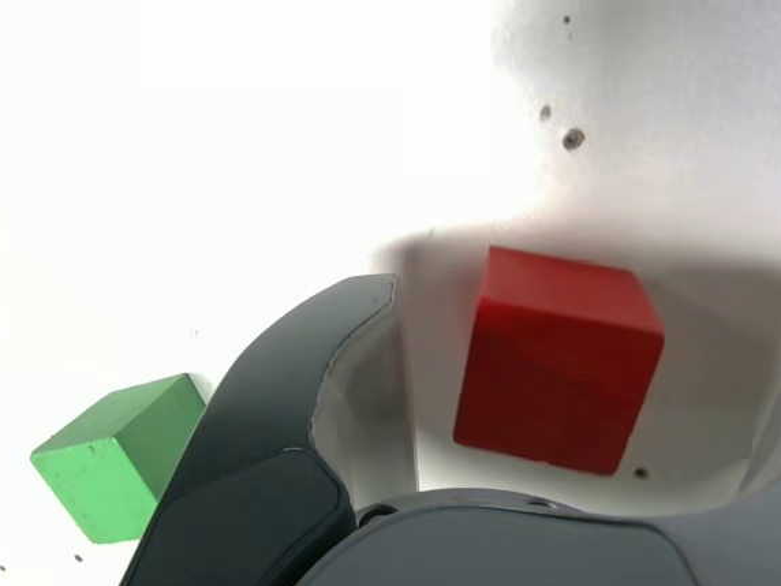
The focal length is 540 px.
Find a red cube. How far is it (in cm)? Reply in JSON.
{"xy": [560, 362], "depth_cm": 11.5}
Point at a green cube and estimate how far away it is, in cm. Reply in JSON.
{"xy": [115, 459], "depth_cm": 16.5}
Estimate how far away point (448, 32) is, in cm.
12.9
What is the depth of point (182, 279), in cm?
17.7
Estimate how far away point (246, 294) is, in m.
0.174
